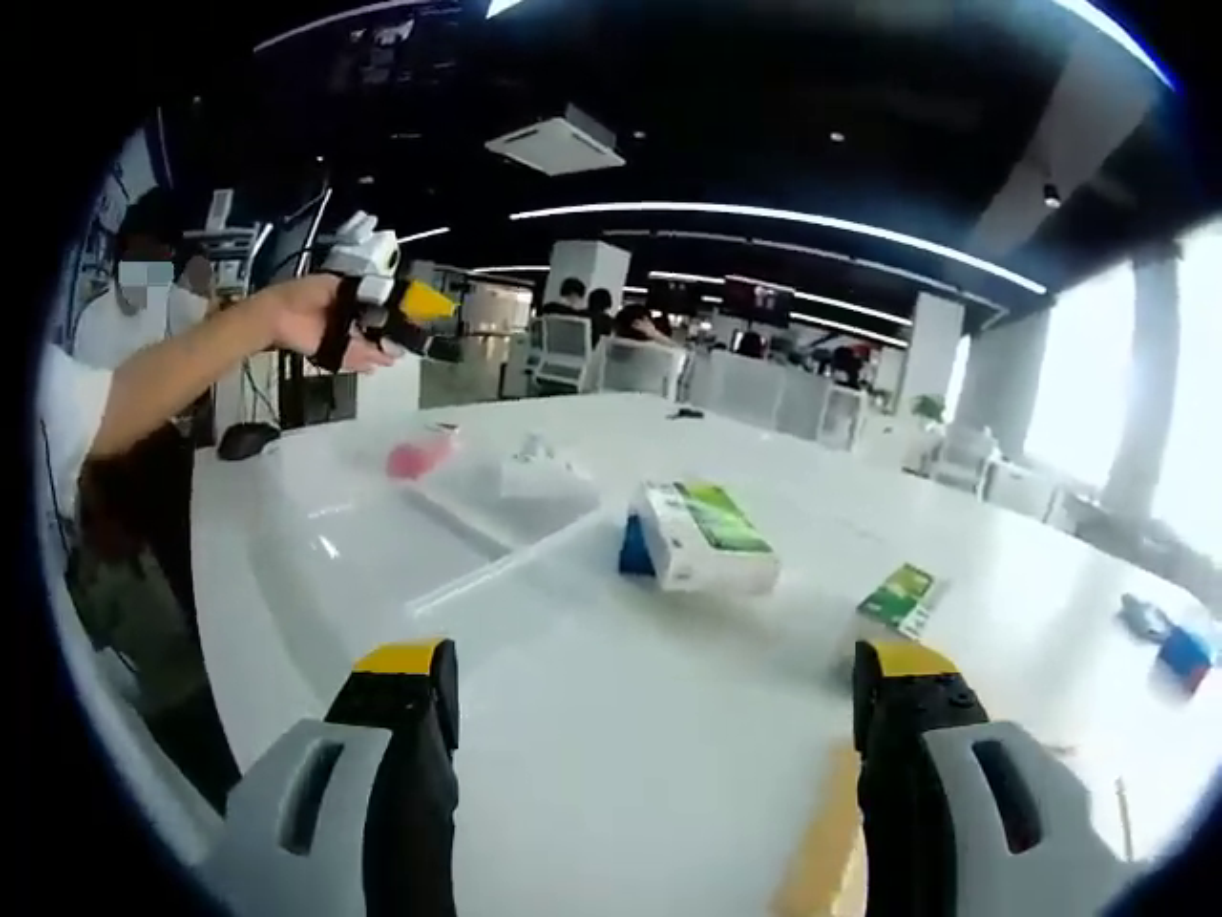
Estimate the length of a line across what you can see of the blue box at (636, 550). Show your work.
True span ≈ 4.9 cm
Edge pixels: (636, 514), (636, 575)
Span in pixels = 575 - 514 = 61 px
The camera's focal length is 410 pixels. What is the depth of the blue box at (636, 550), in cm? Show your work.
Distance from the camera = focal length * true span / span in pixels = 410 * 4.9 / 61 = 32.9 cm
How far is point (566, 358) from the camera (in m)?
2.889
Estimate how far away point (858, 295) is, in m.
4.633
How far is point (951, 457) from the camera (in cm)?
261.2
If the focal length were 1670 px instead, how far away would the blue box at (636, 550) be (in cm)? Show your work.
Distance from the camera = focal length * true span / span in pixels = 1670 * 4.9 / 61 = 134.1 cm
